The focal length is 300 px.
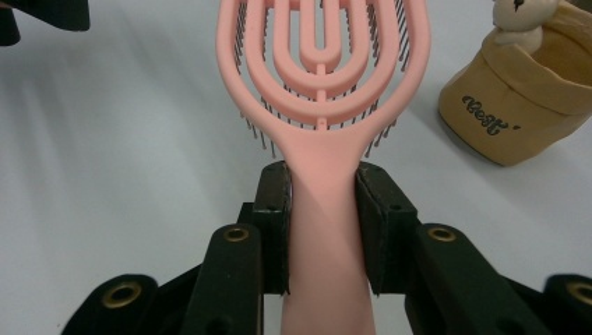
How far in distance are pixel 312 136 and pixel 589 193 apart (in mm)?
235

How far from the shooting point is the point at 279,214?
63mm

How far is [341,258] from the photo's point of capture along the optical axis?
74 millimetres

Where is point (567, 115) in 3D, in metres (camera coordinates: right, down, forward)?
(0.152, -0.029, 0.168)

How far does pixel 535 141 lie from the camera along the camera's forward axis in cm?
18.8

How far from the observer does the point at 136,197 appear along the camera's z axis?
200 millimetres

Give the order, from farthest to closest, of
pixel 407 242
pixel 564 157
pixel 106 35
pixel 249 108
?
pixel 106 35
pixel 564 157
pixel 249 108
pixel 407 242

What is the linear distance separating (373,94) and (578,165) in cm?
22.8

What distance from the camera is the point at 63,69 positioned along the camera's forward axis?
26.0cm

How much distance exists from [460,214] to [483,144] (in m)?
0.05

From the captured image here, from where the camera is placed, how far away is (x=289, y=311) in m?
0.07

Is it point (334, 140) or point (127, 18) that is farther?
point (127, 18)

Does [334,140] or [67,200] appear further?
[67,200]

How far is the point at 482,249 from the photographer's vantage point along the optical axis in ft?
0.61

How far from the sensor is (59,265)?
17.6 cm

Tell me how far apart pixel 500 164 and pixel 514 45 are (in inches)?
3.27

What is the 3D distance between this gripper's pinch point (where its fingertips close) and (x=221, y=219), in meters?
0.10

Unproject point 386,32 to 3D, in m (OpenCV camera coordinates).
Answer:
(0.026, -0.039, 0.088)

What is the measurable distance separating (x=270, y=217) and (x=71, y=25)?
0.468ft

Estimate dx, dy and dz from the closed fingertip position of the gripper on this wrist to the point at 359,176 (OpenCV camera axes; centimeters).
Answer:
(0.9, -0.4, -3.0)

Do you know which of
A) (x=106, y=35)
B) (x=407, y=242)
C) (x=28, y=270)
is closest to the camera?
(x=407, y=242)

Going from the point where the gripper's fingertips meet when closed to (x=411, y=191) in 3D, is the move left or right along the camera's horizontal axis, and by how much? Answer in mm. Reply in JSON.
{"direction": "right", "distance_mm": 70}

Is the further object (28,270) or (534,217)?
(534,217)

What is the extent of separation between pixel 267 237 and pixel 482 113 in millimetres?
190

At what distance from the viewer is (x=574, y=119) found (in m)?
0.17

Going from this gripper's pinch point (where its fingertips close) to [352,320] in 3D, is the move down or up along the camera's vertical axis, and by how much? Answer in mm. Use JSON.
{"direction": "down", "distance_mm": 30}

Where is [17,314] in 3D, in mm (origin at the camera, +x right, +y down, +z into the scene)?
(-149, 79, 162)
